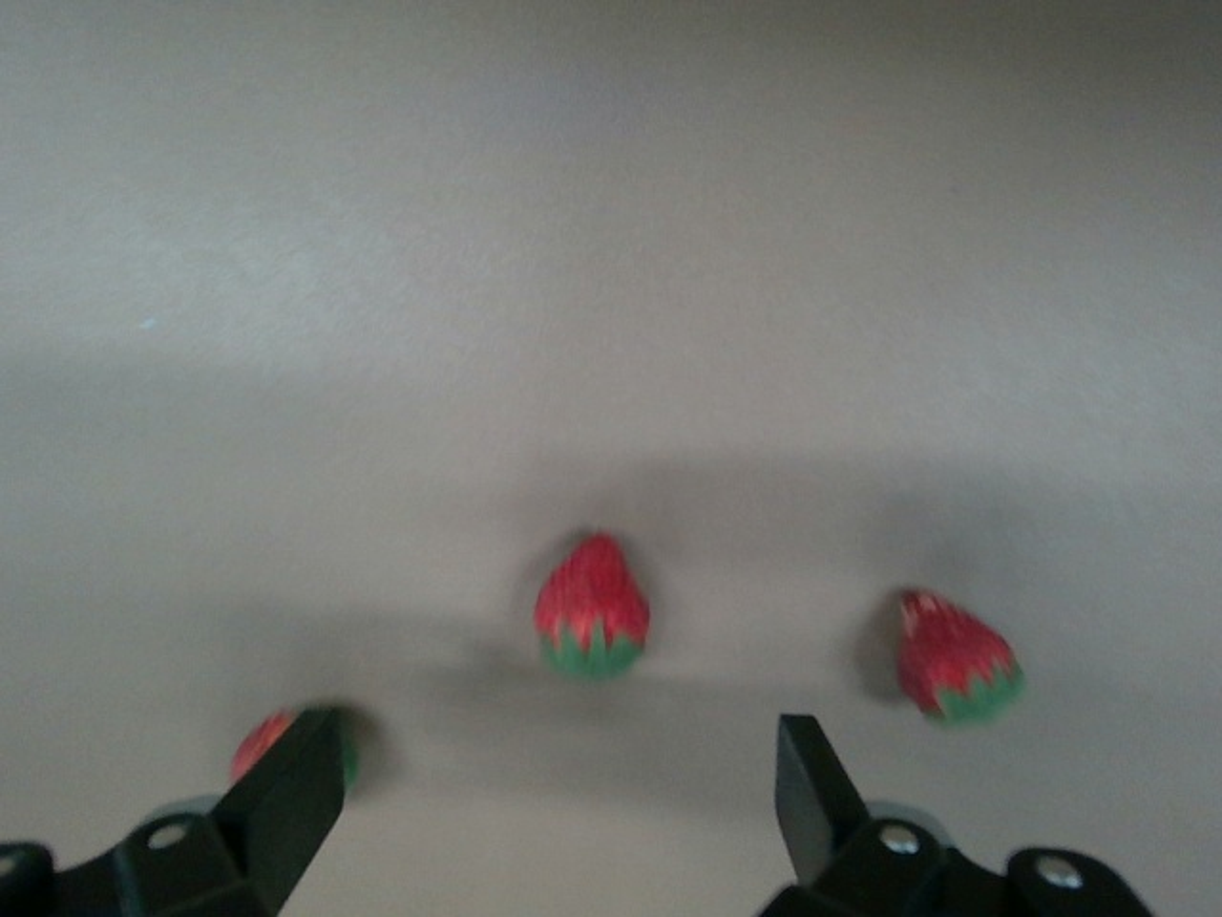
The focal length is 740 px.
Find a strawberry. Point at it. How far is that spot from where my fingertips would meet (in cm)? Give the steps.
Where the fingertips would meet: pixel (567, 730), depth ≈ 16.4 cm
Strawberry: pixel (592, 610), depth ≈ 19.2 cm
Ahead = object depth - fingertip depth = 19.2 - 16.4 = 2.8 cm
Right of the fingertips ≈ 0.5 cm
Down from the fingertips ≈ -2.1 cm
Straight-line distance = √(ahead² + right² + down²) = √(2.8² + 0.5² + (-2.1)²) = 3.5 cm
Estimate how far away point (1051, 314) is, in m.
0.209
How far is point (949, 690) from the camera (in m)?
0.197
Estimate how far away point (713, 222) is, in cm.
20.5
